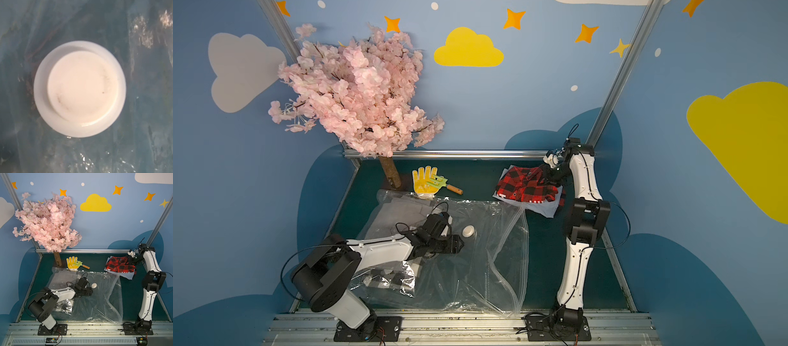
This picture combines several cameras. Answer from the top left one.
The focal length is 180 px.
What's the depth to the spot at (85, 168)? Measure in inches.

Around 4.8 in.

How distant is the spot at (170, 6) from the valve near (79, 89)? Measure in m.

It comes to 0.129 m.

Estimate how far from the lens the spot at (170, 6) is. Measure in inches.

It's roughly 7.1 in from the lens.

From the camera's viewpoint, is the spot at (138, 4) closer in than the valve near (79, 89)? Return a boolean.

False

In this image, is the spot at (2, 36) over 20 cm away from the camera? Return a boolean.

False

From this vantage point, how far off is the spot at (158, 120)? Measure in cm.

That's 17.0 cm.

